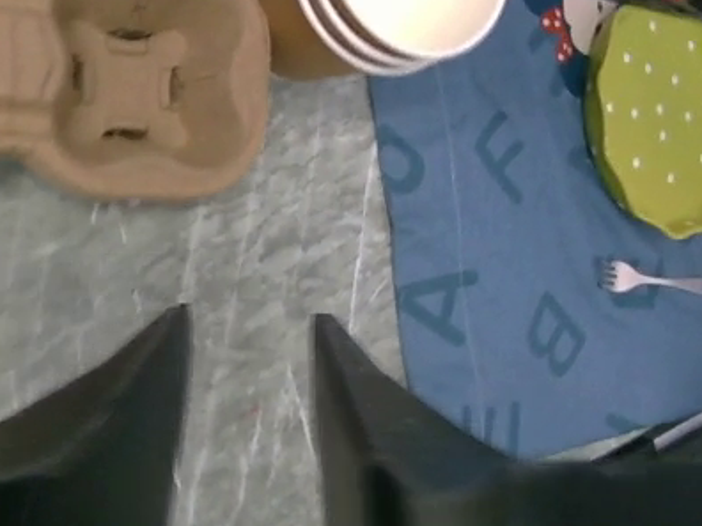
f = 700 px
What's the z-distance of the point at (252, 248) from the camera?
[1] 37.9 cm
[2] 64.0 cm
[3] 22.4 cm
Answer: [1]
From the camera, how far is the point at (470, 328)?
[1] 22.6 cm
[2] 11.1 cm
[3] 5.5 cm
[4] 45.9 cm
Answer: [4]
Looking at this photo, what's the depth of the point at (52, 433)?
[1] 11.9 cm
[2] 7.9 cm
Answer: [2]
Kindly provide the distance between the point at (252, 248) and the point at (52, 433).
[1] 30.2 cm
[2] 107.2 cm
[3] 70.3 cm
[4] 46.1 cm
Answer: [1]
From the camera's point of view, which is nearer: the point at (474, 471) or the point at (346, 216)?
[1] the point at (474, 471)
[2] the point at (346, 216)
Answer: [1]
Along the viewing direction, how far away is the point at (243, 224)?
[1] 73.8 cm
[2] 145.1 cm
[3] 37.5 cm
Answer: [3]
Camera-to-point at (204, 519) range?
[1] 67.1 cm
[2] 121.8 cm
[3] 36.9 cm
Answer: [3]
